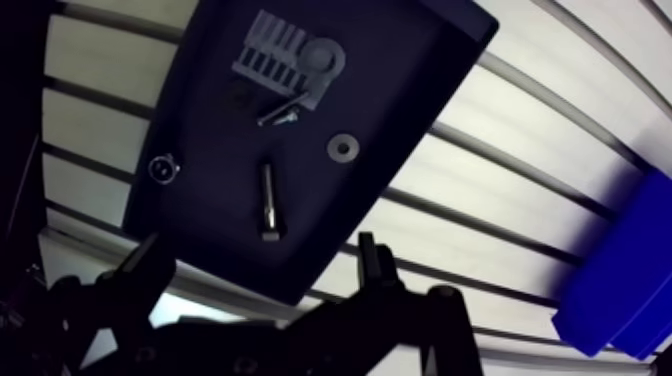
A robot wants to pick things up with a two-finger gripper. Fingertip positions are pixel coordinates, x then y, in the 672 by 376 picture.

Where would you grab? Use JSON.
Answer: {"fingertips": [[228, 200], [319, 214]]}

